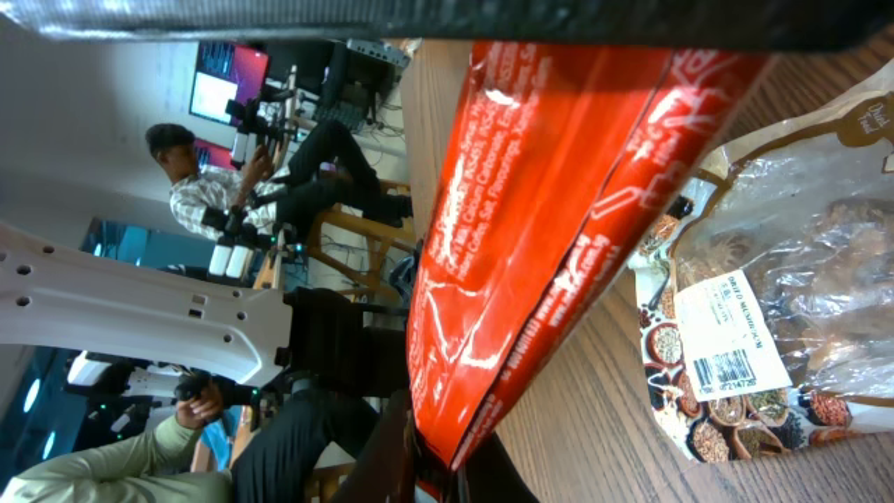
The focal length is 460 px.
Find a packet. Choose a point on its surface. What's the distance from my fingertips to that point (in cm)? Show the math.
Where the fingertips would meet: at (442, 415), depth ≈ 9.5 cm
Packet: at (764, 277), depth ≈ 18.2 cm
Ahead = object depth - fingertip depth = 18.2 - 9.5 = 8.7 cm
Right of the fingertips ≈ 13.1 cm
Down from the fingertips ≈ -2.3 cm
Total distance = √(ahead² + right² + down²) = √(8.7² + 13.1² + (-2.3)²) = 15.9 cm
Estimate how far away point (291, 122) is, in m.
2.41
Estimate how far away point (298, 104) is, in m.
2.76
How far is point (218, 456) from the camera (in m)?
1.41
